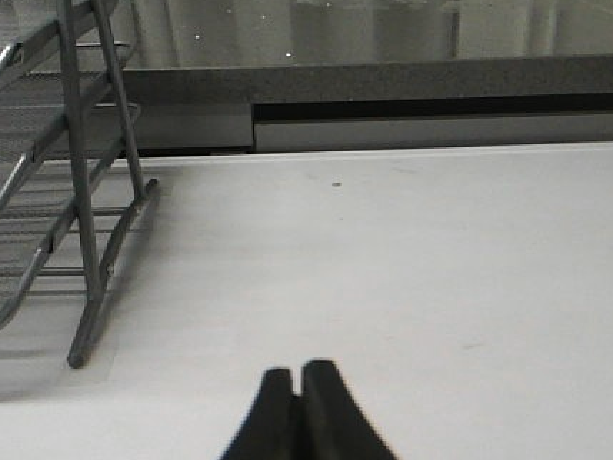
> distance camera pixel 97,399
Answer in millimeters. A rough figure will do.
410 mm
> Pixel 460,320 is how far from the camera in millimeters? A rough figure will do.
472 mm
> Can you see whether pixel 506,149 or pixel 75,57 is farther from the camera?
pixel 506,149
> Looking at this photo, what's the depth of pixel 380,357 in millimeters? A rough figure will do.
438 mm
> Find the depth of pixel 509,96. Answer in millimeters. A rough figure will do.
740 mm
> Estimate how far from the lens pixel 422,380 is. Answer in millimeters. A rough figure will do.
417 mm
> If I drew a straight line from pixel 380,357 to pixel 75,57, how long would it be in millimeters? A rough figure will do.
269 mm
